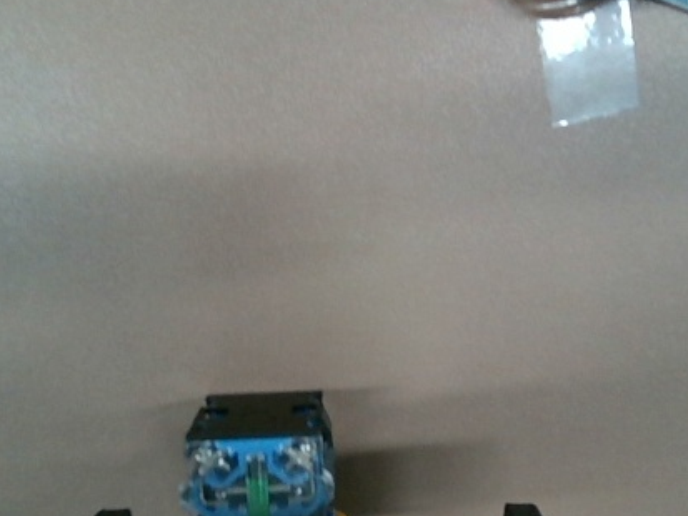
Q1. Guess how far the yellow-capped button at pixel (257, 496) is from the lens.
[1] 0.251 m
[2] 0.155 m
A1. [2]

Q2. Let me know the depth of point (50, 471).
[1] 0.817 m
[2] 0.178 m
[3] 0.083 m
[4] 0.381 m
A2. [2]

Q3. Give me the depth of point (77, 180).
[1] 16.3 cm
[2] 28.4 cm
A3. [1]

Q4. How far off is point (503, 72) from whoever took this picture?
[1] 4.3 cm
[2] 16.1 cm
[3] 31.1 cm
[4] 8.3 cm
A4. [2]

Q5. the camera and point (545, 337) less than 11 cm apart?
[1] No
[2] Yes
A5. [1]

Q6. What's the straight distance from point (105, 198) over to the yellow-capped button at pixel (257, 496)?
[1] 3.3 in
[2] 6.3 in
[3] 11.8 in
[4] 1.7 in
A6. [1]

